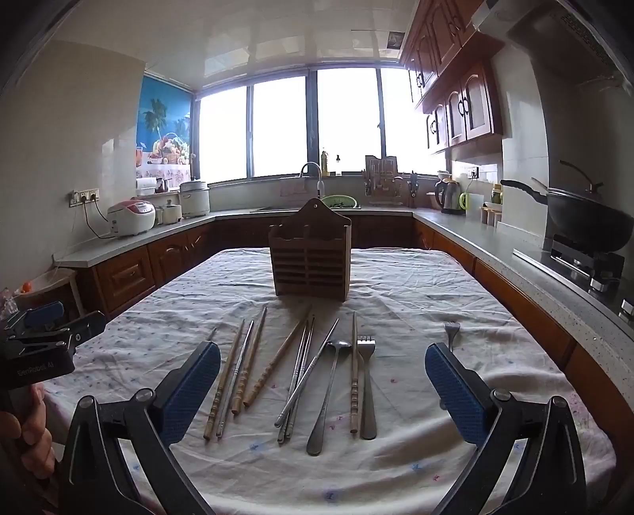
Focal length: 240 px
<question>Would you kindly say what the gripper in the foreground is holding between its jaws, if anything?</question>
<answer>Nothing; its jaws are open</answer>
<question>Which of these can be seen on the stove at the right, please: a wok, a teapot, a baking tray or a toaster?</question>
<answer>Wok</answer>
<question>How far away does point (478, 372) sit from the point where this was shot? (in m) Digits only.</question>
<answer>0.235</answer>
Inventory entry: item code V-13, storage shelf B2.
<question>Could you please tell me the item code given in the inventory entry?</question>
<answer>V-13</answer>
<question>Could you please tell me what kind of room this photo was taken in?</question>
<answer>A kitchen</answer>
